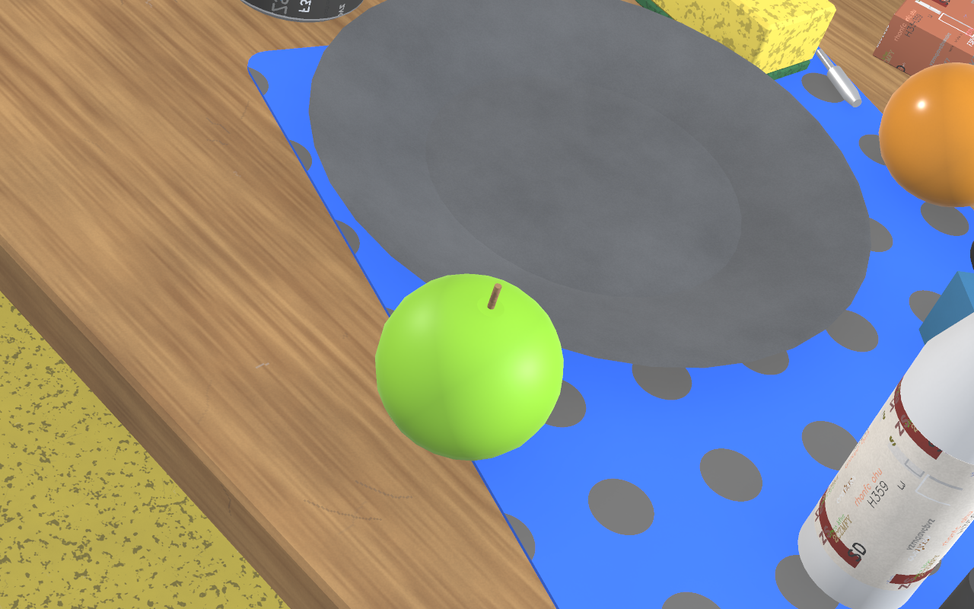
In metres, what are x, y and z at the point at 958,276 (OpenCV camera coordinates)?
(0.200, -0.012, 0.608)

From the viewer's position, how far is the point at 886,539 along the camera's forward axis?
0.487 meters

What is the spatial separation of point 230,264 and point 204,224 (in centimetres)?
2.4

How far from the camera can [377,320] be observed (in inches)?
21.94

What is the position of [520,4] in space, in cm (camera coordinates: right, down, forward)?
(1.7, -14.8, 70.6)

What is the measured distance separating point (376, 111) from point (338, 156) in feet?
0.154

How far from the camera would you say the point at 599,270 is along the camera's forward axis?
0.602 metres

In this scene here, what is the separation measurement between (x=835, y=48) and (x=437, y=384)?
1.356ft

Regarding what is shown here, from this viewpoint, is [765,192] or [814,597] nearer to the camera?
[814,597]

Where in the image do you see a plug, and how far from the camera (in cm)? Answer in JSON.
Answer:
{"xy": [840, 81], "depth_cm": 75.1}

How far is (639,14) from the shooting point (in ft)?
2.366

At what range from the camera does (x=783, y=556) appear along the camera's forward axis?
522 mm

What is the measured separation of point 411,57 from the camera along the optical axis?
0.661 metres

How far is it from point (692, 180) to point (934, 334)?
0.128m

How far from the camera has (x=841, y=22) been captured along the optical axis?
813 millimetres

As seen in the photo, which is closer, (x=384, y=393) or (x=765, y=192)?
(x=384, y=393)

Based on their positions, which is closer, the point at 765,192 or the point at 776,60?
the point at 765,192

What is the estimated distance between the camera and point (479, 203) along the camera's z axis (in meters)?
0.613
